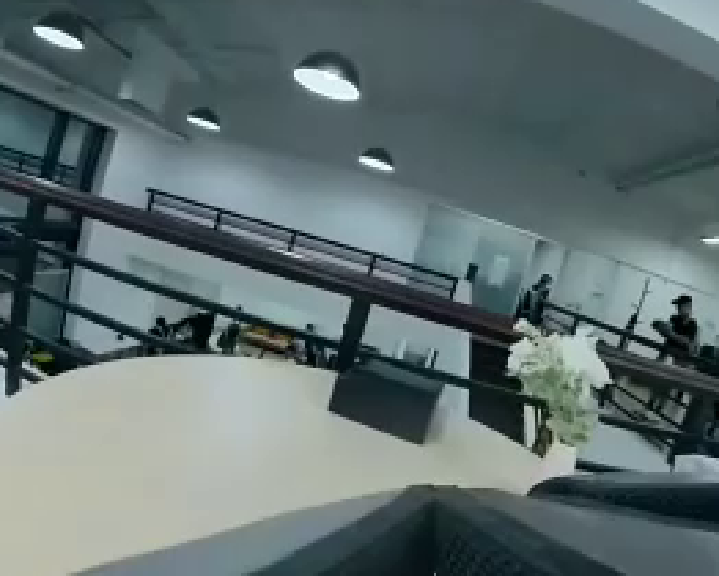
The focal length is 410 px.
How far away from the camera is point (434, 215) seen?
611.9 centimetres

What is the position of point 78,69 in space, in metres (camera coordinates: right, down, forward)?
(-3.050, -2.267, 3.780)

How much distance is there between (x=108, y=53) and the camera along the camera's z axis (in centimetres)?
353.8

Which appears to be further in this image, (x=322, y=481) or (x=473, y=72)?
(x=473, y=72)

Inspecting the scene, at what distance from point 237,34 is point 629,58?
4136mm

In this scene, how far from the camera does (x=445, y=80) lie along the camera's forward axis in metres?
4.282

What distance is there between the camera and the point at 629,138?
4.055m

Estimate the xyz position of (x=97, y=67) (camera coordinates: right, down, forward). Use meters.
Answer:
(-2.796, -2.260, 3.765)

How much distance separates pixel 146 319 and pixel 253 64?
3828 mm

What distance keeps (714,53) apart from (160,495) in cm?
181.1

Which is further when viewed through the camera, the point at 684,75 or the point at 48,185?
the point at 684,75

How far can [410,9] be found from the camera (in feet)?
10.536

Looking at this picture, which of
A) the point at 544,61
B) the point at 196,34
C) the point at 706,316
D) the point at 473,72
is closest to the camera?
the point at 544,61

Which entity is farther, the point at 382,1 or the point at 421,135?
the point at 421,135

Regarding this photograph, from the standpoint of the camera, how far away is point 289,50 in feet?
14.783

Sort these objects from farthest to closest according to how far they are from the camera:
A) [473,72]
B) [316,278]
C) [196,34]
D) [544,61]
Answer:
1. [196,34]
2. [473,72]
3. [544,61]
4. [316,278]

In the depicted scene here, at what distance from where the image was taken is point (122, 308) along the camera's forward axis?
5.647 meters

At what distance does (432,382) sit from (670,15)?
133.5 centimetres

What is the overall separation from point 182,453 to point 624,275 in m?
6.656

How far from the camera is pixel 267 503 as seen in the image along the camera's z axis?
48.5cm

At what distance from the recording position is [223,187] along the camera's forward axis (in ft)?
19.667

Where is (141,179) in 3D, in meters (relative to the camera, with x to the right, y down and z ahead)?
(-3.269, -1.585, 5.855)

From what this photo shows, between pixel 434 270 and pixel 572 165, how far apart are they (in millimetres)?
2584
